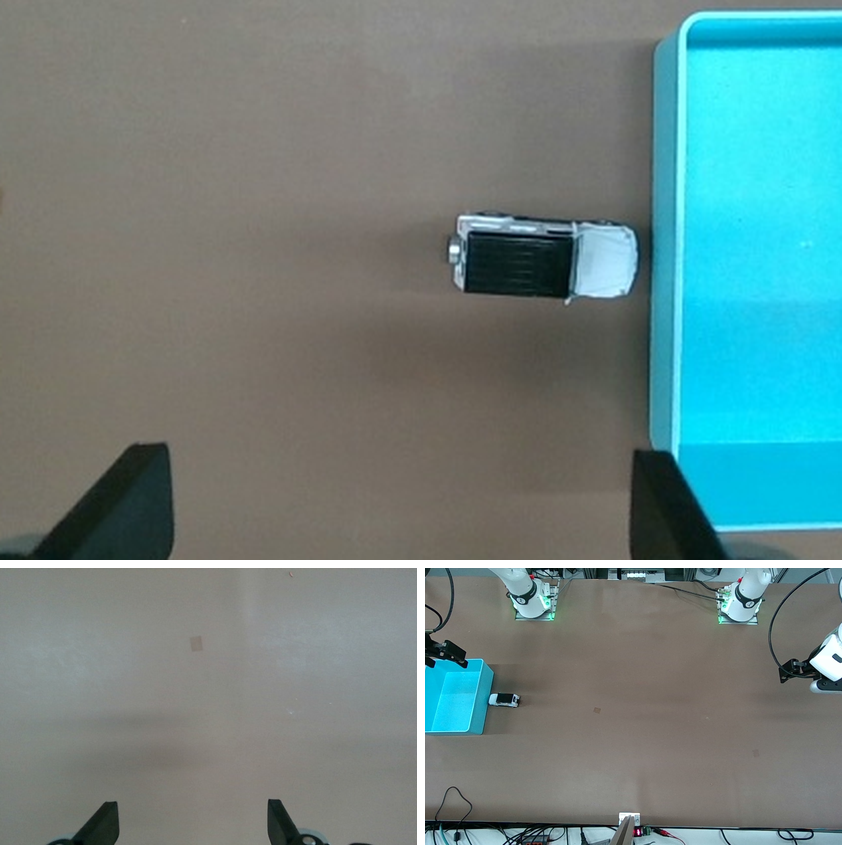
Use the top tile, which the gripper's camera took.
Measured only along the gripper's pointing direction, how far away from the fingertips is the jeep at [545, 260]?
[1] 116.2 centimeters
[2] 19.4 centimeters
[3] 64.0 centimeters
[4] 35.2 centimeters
[4] 35.2 centimeters
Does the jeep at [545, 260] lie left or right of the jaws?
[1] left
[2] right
[2] right
